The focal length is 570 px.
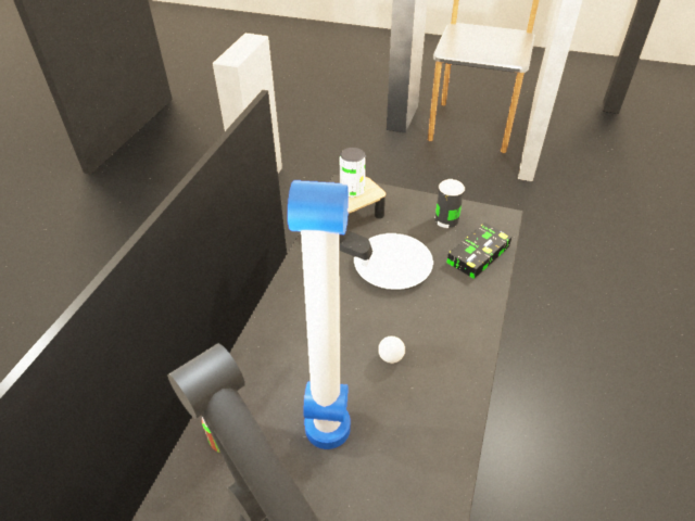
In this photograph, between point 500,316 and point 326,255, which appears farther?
point 500,316

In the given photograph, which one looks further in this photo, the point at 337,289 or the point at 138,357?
the point at 138,357

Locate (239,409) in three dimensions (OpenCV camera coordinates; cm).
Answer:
(-15.2, 20.9, 79.8)

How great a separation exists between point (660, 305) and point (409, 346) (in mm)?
1371

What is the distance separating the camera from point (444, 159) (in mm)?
2862

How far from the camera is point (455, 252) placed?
1.450 m

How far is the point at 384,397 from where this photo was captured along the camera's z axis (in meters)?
1.192

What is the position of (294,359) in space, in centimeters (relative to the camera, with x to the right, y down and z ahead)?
(-11.7, 22.1, 126.2)

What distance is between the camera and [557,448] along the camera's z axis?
1.756m

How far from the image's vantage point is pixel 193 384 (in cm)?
77.8

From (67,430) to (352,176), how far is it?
87.7 cm

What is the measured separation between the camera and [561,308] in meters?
2.157

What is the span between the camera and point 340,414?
1034 mm

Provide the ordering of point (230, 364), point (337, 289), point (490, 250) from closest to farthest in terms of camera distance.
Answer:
point (230, 364), point (337, 289), point (490, 250)

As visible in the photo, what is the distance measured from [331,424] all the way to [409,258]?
0.545 m

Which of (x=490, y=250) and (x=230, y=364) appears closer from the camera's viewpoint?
(x=230, y=364)

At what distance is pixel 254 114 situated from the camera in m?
1.582

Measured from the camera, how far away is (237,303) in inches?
69.02

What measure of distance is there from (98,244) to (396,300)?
1.586 metres

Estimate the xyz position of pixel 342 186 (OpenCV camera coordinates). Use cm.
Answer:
(-0.7, -10.0, 76.1)

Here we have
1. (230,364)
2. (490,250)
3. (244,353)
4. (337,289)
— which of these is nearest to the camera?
(230,364)

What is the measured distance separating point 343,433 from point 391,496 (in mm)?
143

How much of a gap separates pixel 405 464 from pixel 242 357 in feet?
1.395
